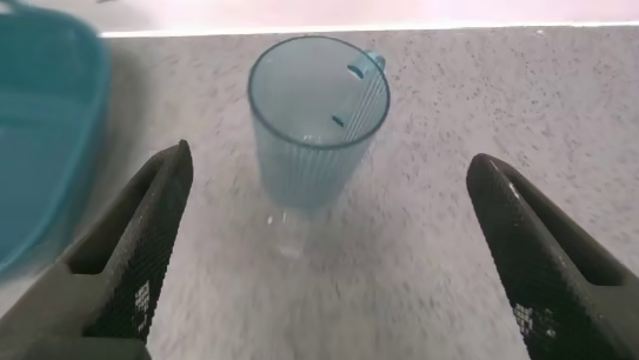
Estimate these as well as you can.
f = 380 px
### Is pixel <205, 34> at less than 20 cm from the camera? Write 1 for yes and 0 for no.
0

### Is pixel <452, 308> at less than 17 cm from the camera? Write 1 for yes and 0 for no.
0

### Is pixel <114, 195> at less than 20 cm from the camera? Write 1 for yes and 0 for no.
0

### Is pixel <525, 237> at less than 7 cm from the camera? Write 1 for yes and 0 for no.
0

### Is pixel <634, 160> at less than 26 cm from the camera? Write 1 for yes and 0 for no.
0

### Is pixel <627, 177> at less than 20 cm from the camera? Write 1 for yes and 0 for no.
0

